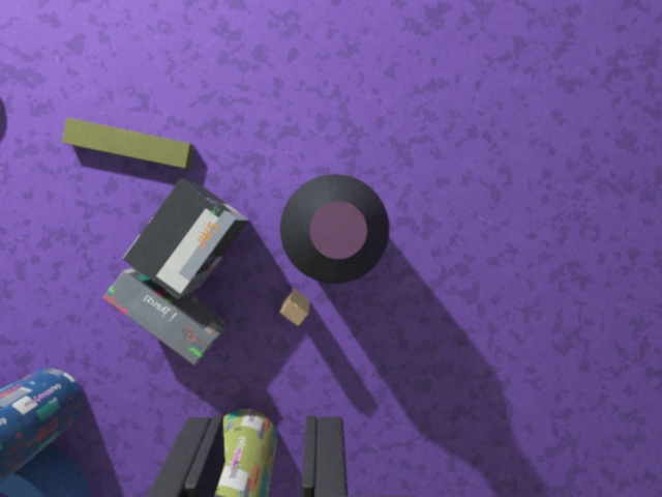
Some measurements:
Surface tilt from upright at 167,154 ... 90°
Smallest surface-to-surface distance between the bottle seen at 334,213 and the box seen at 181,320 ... 8.0 centimeters
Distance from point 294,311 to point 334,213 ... 10.8 centimeters
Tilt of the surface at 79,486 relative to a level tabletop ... 90°
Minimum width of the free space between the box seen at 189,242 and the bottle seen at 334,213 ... 3.3 centimeters
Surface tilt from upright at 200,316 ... 0°
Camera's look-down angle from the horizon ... 86°
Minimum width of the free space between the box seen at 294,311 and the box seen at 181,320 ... 5.0 centimeters
